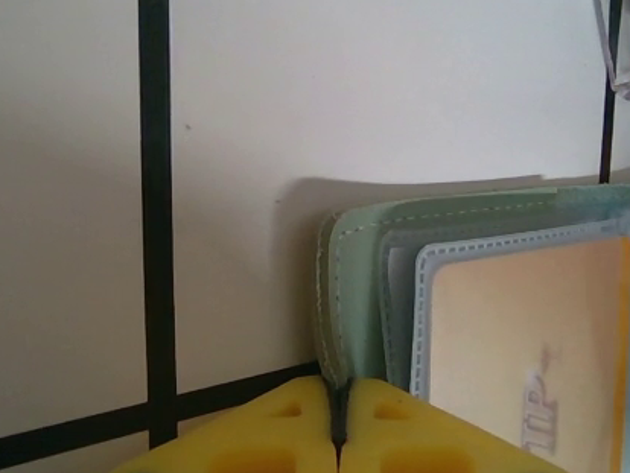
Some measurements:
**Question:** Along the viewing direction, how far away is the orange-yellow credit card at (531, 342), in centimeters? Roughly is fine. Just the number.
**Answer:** 11

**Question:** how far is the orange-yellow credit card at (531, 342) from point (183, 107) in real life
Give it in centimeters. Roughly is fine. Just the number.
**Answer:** 7

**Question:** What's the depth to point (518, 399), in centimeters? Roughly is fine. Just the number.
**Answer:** 11

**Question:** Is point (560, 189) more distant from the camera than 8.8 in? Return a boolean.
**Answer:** False

